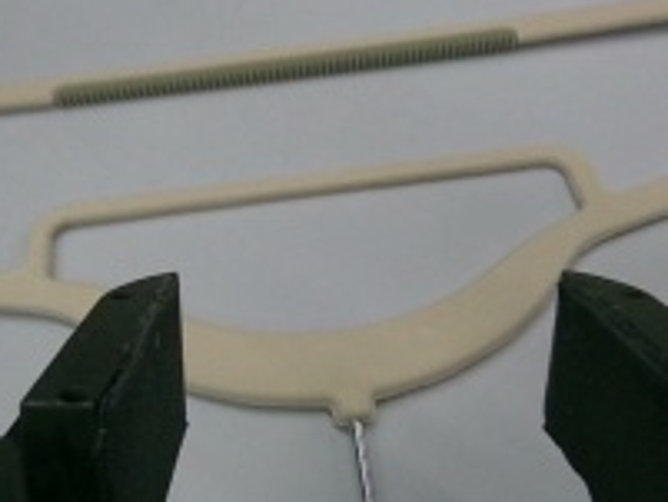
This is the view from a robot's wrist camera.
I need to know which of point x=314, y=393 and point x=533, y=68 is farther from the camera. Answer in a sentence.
Point x=533, y=68 is farther.
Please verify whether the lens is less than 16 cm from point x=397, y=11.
Nope.
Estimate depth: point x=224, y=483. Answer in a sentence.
I'd estimate 15.0 cm.
